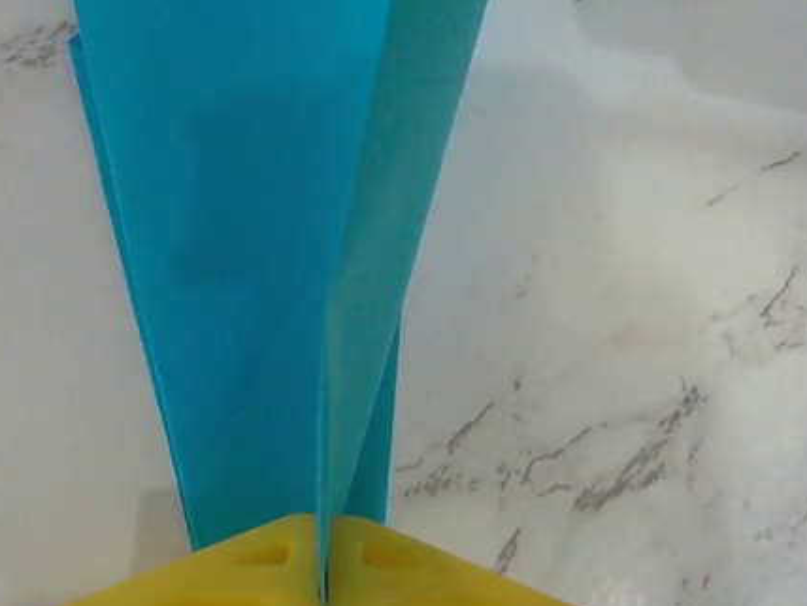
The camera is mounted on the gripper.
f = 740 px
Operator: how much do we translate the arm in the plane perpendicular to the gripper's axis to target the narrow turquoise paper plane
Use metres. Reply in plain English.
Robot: Jog 0.008 m left and 0.056 m up.
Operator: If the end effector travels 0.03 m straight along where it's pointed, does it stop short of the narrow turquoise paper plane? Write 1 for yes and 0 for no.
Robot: 1
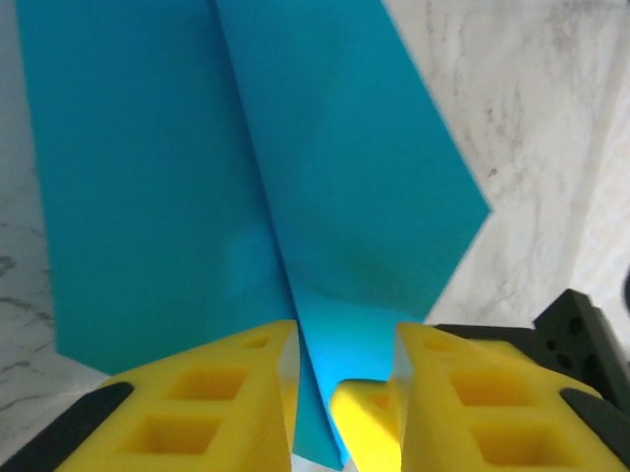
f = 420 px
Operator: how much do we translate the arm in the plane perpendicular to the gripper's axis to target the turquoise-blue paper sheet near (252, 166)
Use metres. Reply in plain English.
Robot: Jog 0.024 m left and 0.031 m up.
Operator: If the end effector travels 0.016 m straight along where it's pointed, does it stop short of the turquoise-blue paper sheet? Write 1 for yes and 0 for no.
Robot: 1
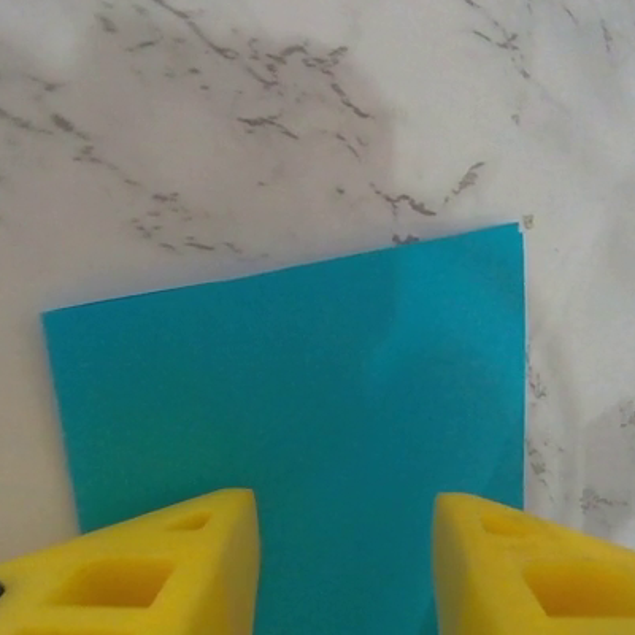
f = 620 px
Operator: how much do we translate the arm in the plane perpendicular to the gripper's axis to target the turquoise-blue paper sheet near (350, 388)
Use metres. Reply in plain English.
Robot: Jog 0.000 m right and 0.012 m up.
